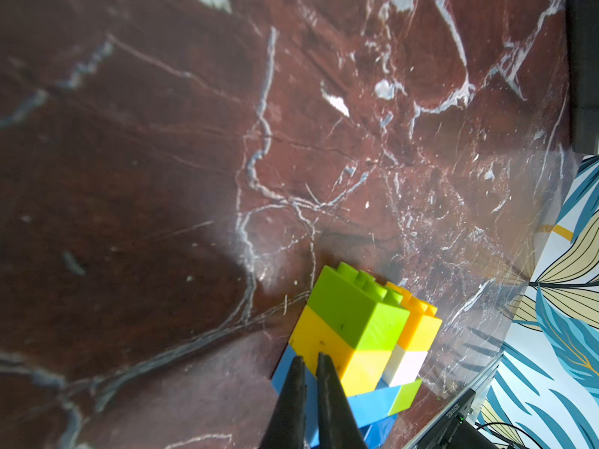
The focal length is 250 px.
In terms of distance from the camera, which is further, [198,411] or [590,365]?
[590,365]

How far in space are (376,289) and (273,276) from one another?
1.70 inches

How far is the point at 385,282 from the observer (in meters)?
0.15

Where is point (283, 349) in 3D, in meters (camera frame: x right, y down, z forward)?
(-0.007, 0.055, 0.118)

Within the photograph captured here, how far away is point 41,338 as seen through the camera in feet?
0.21

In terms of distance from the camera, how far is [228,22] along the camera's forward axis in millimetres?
67

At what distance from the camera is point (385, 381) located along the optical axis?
4.96 inches

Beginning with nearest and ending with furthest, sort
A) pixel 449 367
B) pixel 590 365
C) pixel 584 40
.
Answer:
1. pixel 584 40
2. pixel 449 367
3. pixel 590 365

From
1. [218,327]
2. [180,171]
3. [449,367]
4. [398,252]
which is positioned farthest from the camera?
[449,367]

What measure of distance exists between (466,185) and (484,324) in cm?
29.5

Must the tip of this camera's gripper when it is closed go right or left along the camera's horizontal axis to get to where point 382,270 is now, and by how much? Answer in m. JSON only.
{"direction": "right", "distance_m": 0.046}

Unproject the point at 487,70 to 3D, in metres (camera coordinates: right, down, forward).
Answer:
(0.118, -0.090, 0.151)

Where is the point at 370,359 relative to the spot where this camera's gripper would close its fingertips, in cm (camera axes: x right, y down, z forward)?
(2.6, 0.3, 0.8)

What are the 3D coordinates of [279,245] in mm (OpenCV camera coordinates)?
(-8, 8, 98)

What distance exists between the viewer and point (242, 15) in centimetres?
6.8

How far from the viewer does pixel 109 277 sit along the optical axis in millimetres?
69

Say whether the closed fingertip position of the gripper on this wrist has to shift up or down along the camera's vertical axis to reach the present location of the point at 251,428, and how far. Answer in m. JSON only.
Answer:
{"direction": "down", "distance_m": 0.042}

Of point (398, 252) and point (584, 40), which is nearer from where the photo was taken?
point (398, 252)

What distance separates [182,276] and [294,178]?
0.05m

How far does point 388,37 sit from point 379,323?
0.11m

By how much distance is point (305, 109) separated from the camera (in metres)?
0.09

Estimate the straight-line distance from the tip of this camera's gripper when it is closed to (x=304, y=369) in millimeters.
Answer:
10

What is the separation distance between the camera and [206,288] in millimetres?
86

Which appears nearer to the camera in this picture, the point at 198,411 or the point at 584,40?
the point at 198,411

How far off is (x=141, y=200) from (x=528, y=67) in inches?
10.61

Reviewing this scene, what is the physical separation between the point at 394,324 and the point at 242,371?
67mm

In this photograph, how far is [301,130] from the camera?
0.09 meters
